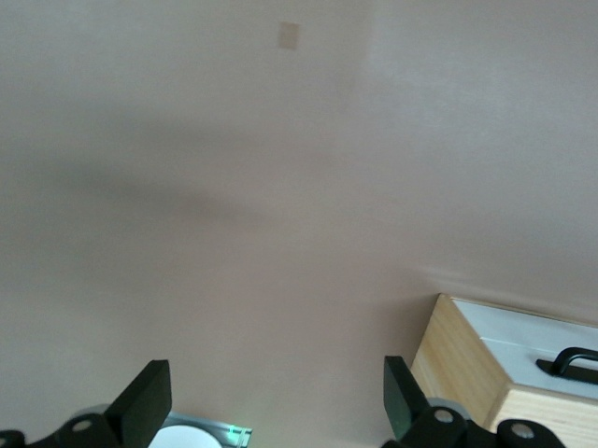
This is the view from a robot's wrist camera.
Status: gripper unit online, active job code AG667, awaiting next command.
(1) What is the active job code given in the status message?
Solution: AG667
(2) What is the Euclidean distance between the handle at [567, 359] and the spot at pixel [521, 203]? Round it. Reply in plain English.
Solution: The handle at [567, 359] and the spot at pixel [521, 203] sit about 8 inches from each other.
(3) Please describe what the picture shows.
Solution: The picture shows a plain pale surface with a light wooden box that has a white panel and a black handle at the lower right, a partly visible round white object at the bottom, and two black gripper fingers along the lower edge.
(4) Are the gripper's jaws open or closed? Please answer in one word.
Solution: Open
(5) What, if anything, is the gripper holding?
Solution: Nothing
